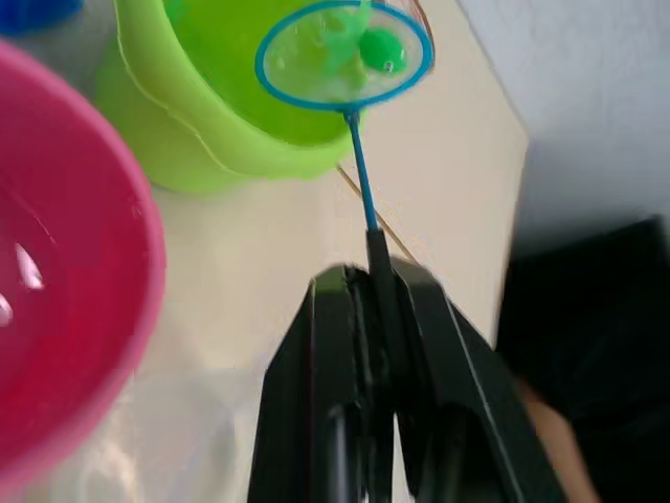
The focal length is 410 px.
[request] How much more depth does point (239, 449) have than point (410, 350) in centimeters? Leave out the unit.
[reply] 13.4
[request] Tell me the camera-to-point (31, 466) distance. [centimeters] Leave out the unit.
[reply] 8.8
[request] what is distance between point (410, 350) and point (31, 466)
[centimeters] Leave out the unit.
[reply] 8.7
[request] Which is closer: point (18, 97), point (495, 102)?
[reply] point (18, 97)
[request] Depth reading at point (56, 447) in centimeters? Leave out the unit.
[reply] 9.2
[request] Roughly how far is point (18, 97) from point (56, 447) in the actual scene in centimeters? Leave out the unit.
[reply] 9.1
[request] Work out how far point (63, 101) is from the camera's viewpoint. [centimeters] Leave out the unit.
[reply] 11.1
